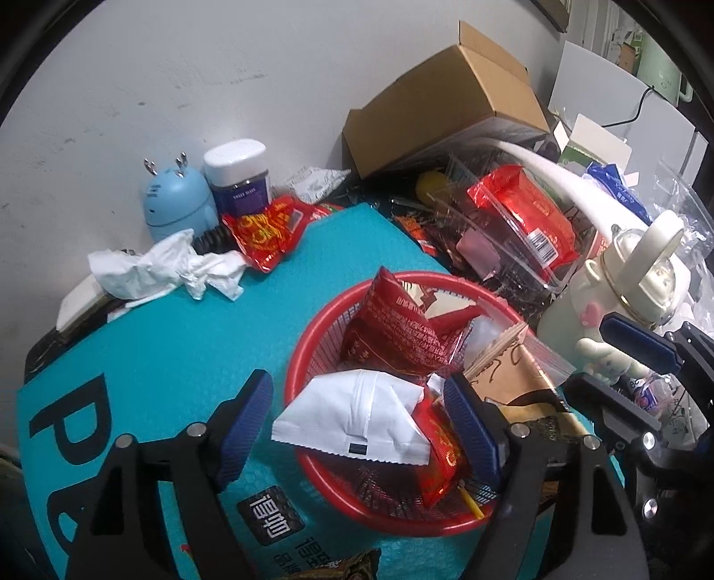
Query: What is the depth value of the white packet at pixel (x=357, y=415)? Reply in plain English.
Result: 121mm.
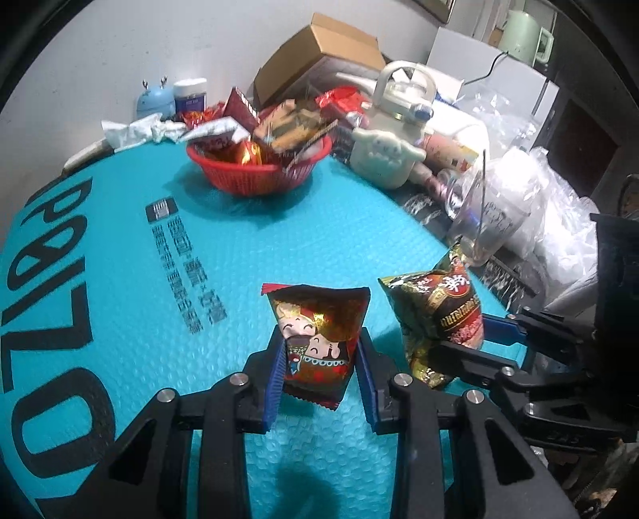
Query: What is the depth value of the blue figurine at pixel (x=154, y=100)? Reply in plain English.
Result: 300mm.
